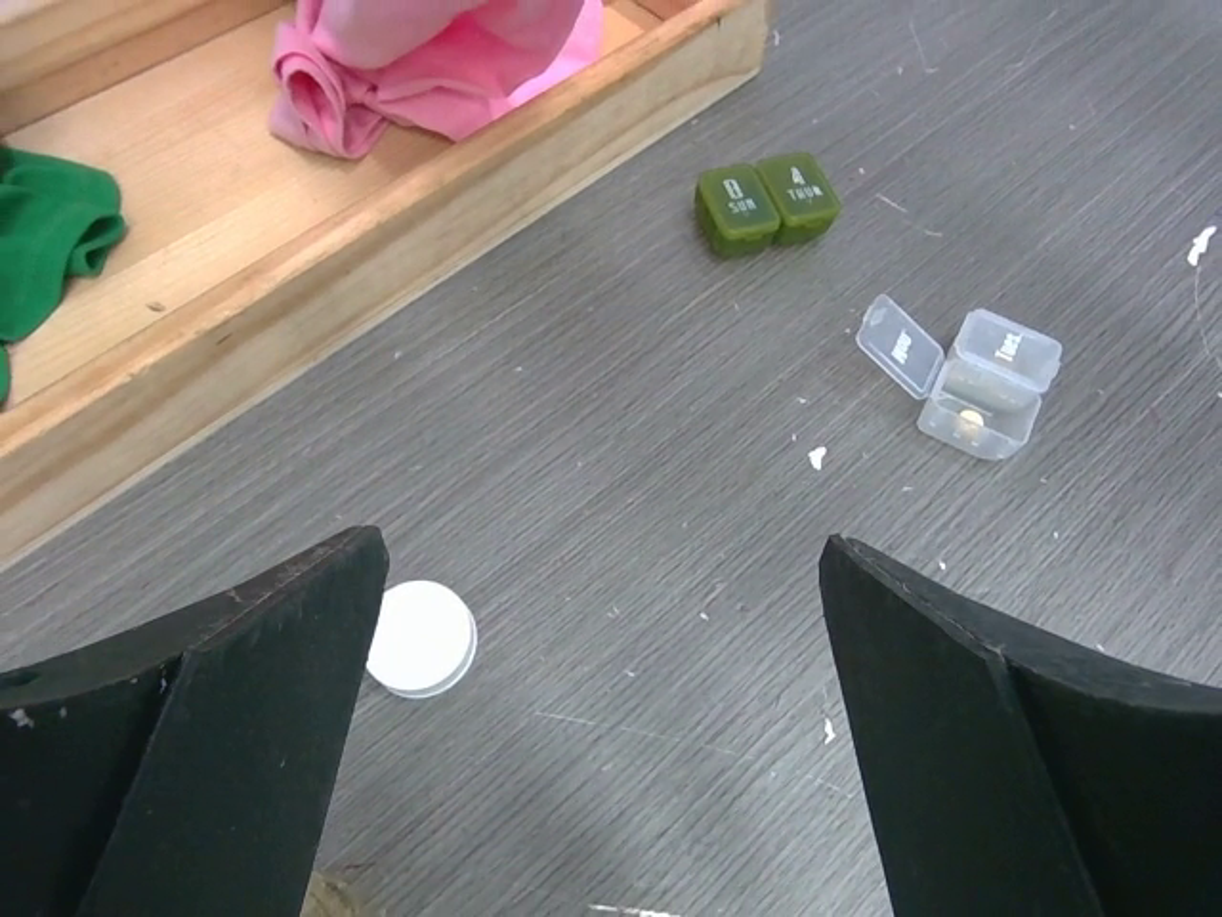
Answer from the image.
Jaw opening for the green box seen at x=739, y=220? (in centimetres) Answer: 3.4 cm.
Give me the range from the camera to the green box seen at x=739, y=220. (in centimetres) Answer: 33.2 cm.
